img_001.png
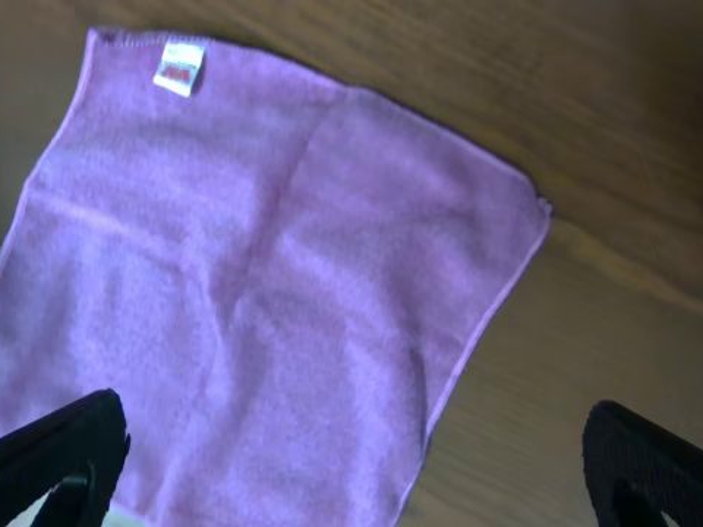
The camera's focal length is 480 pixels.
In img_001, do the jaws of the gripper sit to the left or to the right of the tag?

right

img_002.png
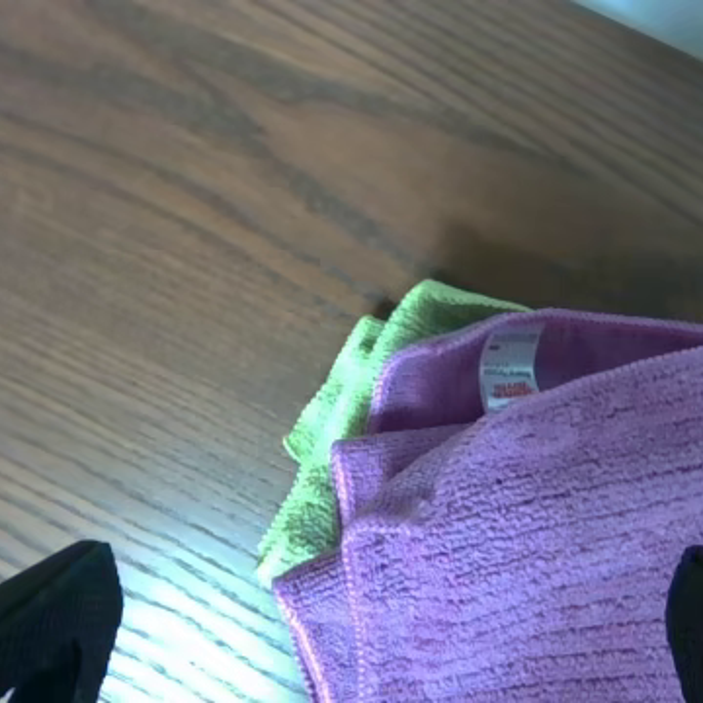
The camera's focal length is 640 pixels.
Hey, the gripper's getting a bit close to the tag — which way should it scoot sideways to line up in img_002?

right

